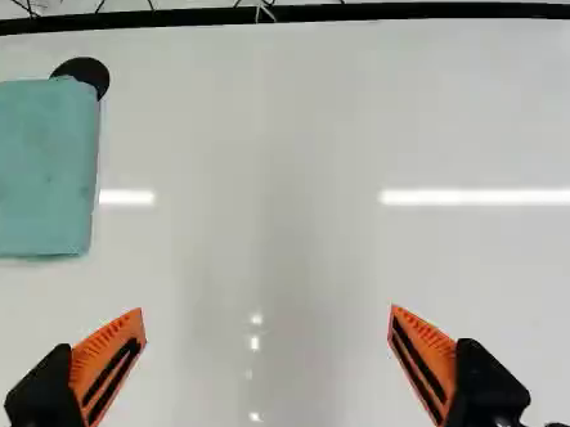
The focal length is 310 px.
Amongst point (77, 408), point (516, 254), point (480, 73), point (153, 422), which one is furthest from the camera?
point (480, 73)

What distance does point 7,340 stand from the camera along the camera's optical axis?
0.31m

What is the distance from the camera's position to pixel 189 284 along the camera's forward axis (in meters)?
0.35

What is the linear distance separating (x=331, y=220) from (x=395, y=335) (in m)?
0.23

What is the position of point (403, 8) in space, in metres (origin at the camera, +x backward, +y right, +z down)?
(-0.509, 0.176, -0.307)

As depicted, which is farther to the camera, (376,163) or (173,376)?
(376,163)

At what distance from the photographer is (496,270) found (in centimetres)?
38.0

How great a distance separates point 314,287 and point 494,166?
28.8 centimetres

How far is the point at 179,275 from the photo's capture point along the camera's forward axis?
0.35 m

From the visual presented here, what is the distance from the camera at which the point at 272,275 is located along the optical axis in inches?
14.22

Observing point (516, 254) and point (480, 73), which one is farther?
point (480, 73)

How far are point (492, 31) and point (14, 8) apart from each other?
2.384ft

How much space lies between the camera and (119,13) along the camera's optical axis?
47.8 cm

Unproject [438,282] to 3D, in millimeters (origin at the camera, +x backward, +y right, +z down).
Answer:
(-371, 181, 83)

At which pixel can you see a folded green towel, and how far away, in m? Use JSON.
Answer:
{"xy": [18, 171], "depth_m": 0.370}

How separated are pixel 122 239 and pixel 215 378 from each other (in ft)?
0.66

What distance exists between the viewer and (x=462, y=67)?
478mm

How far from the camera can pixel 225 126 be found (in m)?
0.43
